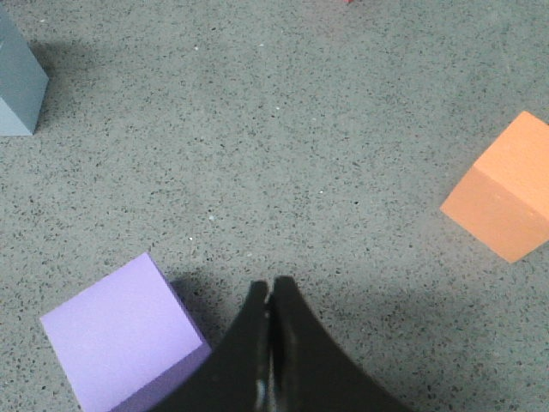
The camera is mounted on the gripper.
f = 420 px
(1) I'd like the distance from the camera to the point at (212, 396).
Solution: 6.6cm, roughly.
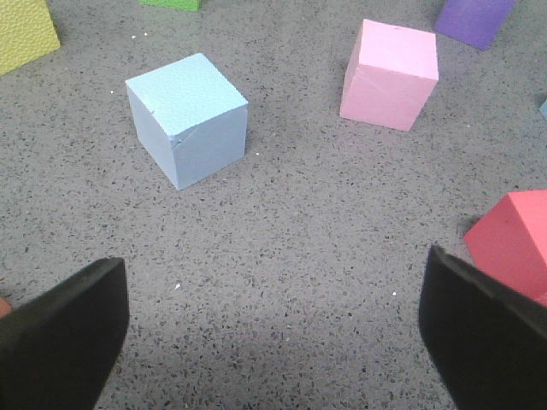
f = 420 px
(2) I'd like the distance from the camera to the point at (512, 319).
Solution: 7.1cm, roughly.
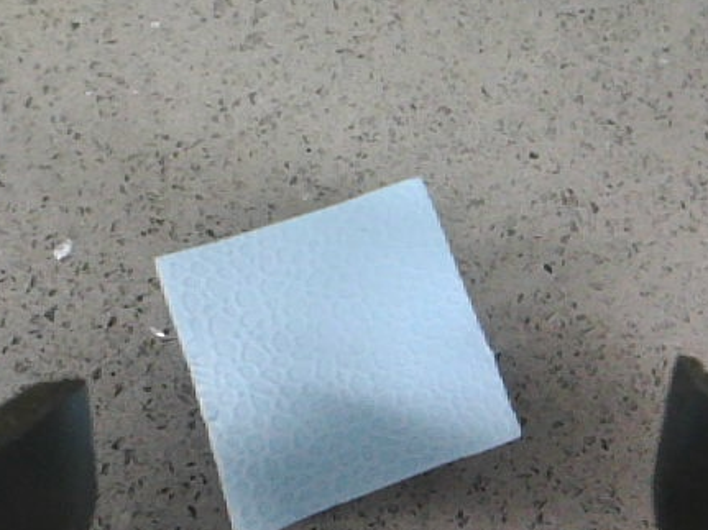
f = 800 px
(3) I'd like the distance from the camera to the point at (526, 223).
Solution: 24.1cm, roughly.
